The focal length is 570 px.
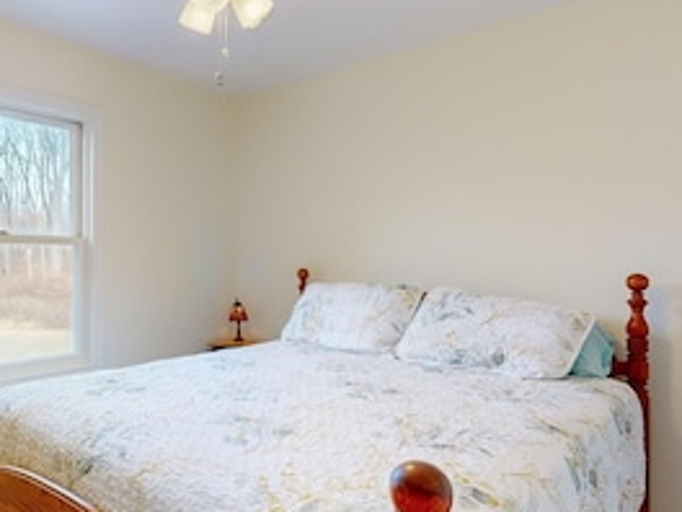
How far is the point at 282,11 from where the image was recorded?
258 cm

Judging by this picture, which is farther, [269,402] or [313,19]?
[313,19]

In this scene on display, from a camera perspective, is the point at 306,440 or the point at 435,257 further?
the point at 435,257

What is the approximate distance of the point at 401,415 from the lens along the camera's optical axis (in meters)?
1.75

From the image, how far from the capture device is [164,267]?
3225 mm

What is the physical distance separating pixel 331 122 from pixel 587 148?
1.27 meters

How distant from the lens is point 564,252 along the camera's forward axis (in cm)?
285

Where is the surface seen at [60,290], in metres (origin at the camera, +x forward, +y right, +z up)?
(2.68, -1.47, -0.19)

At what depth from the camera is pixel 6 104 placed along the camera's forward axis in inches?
92.1

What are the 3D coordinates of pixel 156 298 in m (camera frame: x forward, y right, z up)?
(3.17, -1.10, -0.25)

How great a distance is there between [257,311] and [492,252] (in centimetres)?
148

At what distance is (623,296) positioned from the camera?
274 cm

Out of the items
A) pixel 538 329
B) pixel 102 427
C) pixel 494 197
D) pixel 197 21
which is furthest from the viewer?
pixel 494 197

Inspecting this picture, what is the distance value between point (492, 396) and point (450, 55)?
178cm

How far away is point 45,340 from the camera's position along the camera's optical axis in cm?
260

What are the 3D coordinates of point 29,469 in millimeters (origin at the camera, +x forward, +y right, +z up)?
(1399, -865, -602)

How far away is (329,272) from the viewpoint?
135 inches

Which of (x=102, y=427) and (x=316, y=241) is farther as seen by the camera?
(x=316, y=241)

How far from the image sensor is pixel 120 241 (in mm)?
2923

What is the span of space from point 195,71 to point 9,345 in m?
1.87

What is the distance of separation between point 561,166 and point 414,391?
1343mm

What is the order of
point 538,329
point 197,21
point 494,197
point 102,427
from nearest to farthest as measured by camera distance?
point 102,427 < point 197,21 < point 538,329 < point 494,197

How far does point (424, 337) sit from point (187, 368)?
104 centimetres
